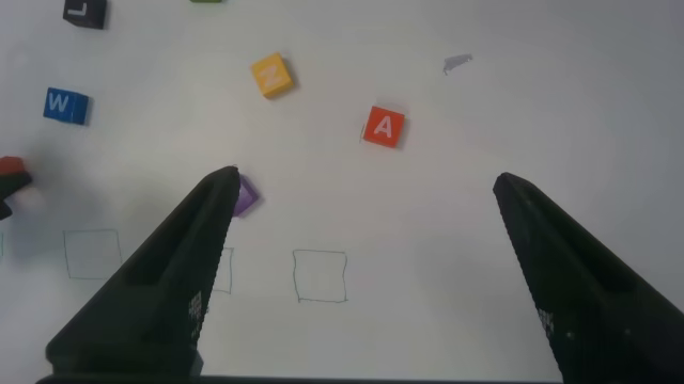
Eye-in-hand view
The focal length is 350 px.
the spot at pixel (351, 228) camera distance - 32.5cm
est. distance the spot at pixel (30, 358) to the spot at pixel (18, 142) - 22.0cm
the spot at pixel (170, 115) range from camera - 33.6cm
